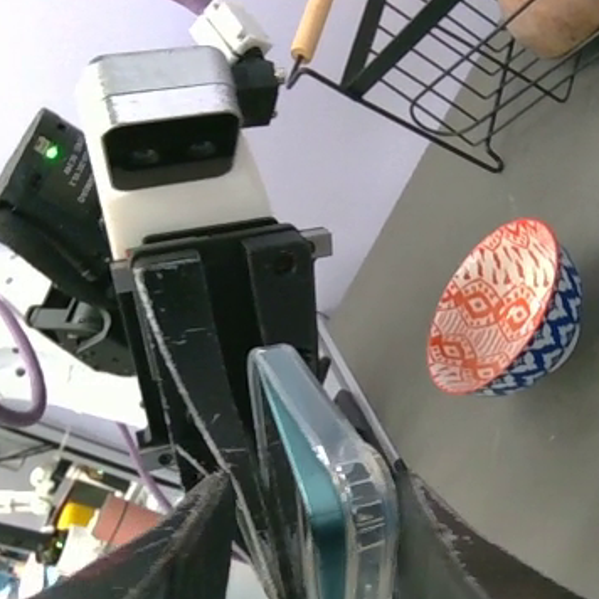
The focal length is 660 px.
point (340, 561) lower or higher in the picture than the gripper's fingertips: lower
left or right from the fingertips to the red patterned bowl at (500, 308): right
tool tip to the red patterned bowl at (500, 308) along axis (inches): 10.3
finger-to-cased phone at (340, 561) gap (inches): 0.9
